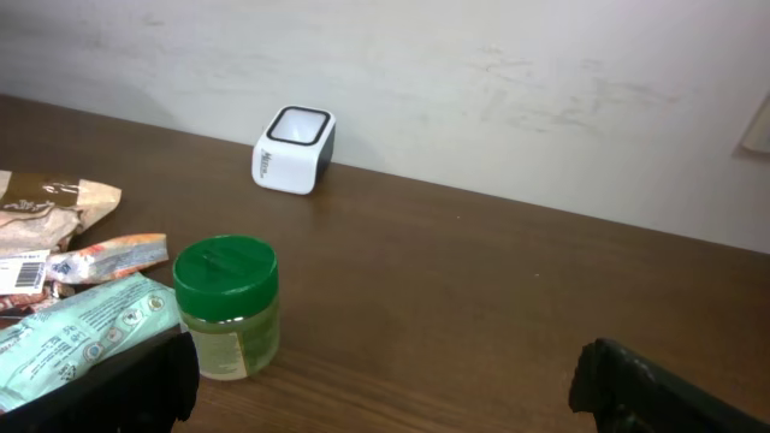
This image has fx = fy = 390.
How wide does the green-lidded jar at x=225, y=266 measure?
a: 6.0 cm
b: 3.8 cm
a: 6.0 cm
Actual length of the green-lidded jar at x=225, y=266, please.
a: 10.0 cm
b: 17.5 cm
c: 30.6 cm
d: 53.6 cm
a: 10.0 cm
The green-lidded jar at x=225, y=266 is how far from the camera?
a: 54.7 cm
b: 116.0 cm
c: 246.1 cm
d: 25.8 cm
d: 25.8 cm
